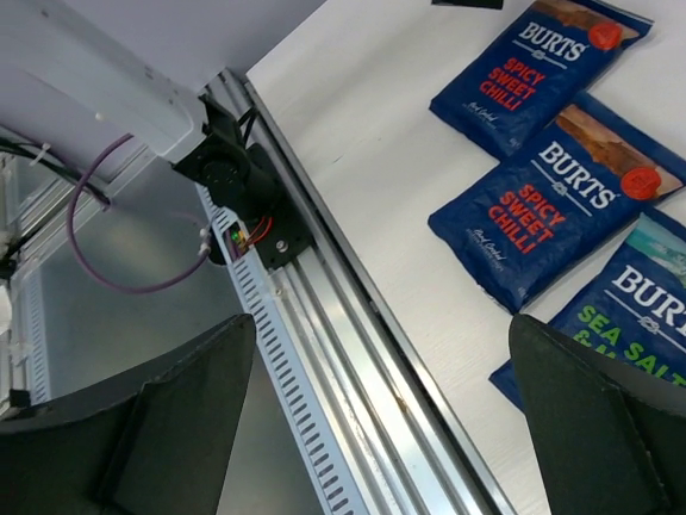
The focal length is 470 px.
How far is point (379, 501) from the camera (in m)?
0.40
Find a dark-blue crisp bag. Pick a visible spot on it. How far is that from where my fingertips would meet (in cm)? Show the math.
Where the fingertips would meet: at (380, 321), depth ≈ 14.9 cm
Dark-blue crisp bag: at (565, 41), depth ≈ 46.0 cm
Forward = object depth − fingertip depth = 46.0 − 14.9 = 31.1 cm
Right of the fingertips ≈ 18.0 cm
Down from the fingertips ≈ -23.7 cm
Straight-line distance = √(forward² + right² + down²) = √(31.1² + 18.0² + (-23.7)²) = 43.0 cm
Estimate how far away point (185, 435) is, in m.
0.10
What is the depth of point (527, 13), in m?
0.50
